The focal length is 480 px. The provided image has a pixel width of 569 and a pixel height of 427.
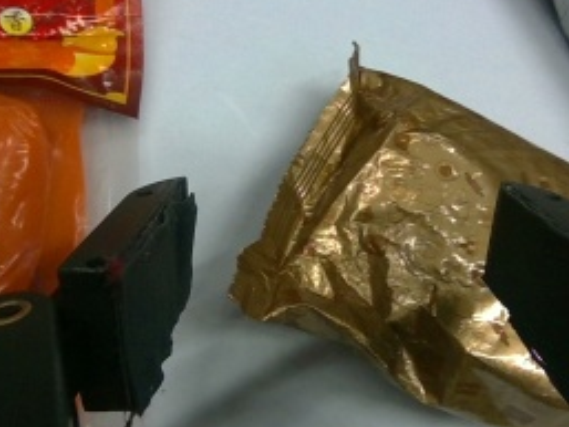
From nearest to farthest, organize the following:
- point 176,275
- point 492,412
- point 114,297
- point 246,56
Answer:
point 114,297 < point 176,275 < point 492,412 < point 246,56

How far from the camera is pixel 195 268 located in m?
0.127

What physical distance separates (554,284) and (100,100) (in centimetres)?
11.9

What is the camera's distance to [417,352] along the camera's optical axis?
0.108m

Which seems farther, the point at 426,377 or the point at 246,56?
the point at 246,56

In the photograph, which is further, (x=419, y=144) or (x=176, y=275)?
(x=419, y=144)

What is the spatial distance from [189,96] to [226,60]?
2.1 cm

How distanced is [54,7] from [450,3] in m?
0.156

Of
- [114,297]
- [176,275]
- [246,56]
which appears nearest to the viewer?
[114,297]

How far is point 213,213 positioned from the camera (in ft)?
0.445

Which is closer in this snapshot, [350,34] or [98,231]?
[98,231]

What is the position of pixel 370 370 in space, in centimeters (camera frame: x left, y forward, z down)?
(-2.2, 12.4, 4.0)

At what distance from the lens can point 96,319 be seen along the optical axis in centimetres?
6.5

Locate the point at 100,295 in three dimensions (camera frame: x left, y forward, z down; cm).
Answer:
(2.4, 6.4, 1.1)

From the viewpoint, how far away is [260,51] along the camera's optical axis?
0.168 meters

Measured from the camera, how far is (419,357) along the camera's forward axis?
108 mm

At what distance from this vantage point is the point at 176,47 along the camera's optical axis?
0.529 feet

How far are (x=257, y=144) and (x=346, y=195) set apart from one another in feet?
0.138

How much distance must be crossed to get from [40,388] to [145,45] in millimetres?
131

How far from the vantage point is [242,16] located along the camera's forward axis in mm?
174

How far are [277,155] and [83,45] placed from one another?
66 mm

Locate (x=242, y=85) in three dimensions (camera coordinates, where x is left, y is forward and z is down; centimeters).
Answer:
(1.4, 15.9, -4.3)

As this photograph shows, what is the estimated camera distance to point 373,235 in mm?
115
